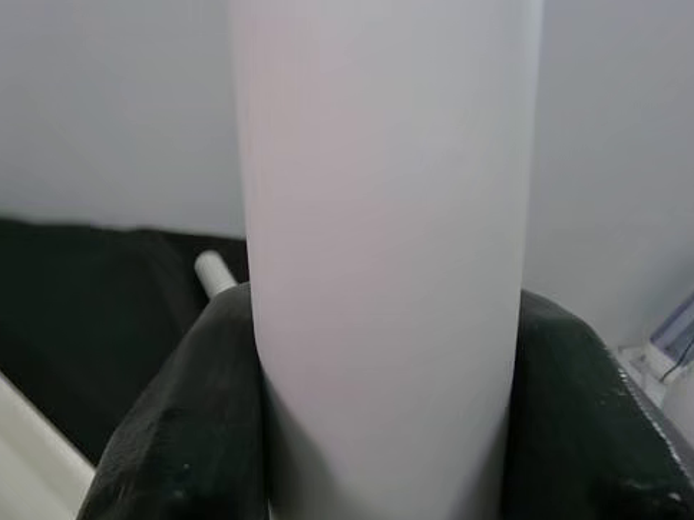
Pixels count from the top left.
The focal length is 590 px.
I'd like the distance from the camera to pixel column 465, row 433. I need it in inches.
2.6 inches
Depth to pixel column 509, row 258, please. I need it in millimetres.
65 millimetres
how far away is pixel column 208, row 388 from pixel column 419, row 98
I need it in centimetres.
3.8 centimetres
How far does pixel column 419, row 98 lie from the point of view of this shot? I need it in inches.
2.3 inches
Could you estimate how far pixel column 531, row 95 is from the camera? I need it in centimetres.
6.5 centimetres
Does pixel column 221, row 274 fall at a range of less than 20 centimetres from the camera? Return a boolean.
false
